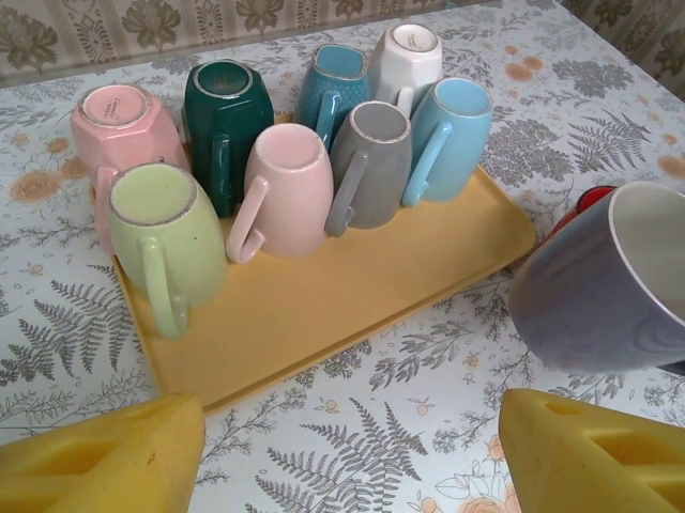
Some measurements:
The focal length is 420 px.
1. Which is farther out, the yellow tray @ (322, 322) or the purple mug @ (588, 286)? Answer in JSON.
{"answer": "yellow tray"}
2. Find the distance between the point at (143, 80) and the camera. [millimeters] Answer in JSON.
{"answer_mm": 489}
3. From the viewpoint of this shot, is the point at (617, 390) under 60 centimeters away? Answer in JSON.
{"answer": true}
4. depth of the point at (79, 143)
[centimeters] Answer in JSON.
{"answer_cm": 31.0}
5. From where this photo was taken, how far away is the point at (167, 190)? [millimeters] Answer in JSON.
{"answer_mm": 283}
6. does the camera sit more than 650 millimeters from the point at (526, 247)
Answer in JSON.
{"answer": false}
